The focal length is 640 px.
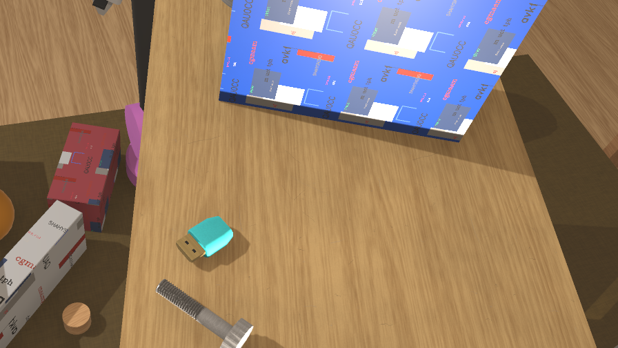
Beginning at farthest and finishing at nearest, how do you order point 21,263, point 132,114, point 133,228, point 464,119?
1. point 132,114
2. point 21,263
3. point 464,119
4. point 133,228

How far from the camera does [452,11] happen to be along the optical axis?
34.8cm

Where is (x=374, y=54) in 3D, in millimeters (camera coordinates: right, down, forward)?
(38, -70, 374)

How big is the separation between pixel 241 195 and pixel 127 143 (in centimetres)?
67.1

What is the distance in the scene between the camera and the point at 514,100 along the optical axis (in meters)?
1.254

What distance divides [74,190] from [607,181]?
920 mm

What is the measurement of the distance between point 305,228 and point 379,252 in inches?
1.75

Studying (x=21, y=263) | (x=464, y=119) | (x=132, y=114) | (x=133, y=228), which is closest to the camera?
(x=133, y=228)

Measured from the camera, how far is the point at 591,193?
1.144 metres

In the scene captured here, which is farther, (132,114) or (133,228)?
(132,114)

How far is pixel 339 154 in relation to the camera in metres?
0.406

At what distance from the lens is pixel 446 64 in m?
0.379

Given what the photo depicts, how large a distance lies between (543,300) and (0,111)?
5.655ft

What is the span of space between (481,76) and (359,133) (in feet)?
0.282

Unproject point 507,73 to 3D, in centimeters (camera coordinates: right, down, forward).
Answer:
(40.5, -20.5, 130.0)

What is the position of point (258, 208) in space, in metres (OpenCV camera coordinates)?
(-0.029, 0.020, 0.368)

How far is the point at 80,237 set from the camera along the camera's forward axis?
2.729 feet

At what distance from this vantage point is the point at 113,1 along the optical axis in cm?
96.9

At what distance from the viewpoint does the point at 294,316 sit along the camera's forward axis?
33.2 cm

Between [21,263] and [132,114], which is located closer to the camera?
[21,263]

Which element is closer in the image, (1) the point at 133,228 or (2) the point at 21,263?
(1) the point at 133,228

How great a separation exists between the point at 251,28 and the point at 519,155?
207 millimetres

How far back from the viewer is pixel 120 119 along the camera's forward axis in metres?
1.019
